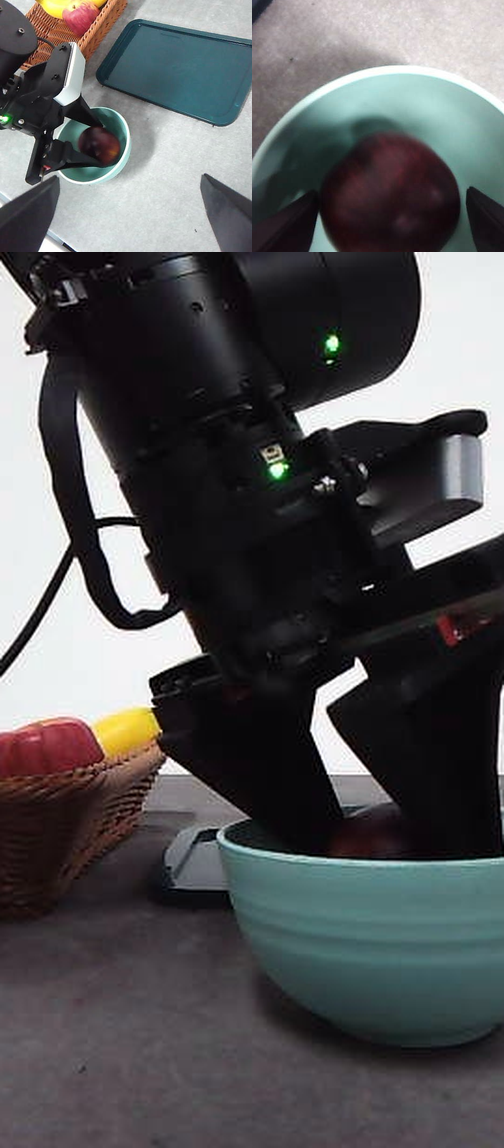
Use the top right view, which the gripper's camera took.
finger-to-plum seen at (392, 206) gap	25 millimetres.
